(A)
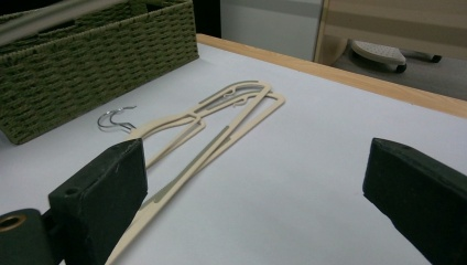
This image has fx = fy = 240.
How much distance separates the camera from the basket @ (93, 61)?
Approximately 38.6 cm

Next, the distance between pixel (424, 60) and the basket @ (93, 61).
Approximately 215.9 cm

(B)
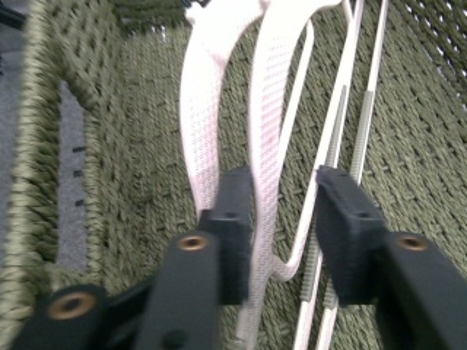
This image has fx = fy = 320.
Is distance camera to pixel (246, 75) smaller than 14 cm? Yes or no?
No

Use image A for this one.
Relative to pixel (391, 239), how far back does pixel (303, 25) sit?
Approximately 120.6 cm

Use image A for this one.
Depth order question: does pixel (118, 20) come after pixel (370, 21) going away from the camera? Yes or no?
No

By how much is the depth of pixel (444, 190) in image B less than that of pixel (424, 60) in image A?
153.8 cm

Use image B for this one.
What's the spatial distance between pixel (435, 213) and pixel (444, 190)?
Approximately 1.9 cm

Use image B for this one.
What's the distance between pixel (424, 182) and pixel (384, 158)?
Approximately 3.0 cm

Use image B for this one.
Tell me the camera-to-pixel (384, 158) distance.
Approximately 21.5 cm

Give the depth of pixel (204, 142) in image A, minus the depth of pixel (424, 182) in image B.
13.3 cm

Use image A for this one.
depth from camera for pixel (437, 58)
Approximately 168.6 cm

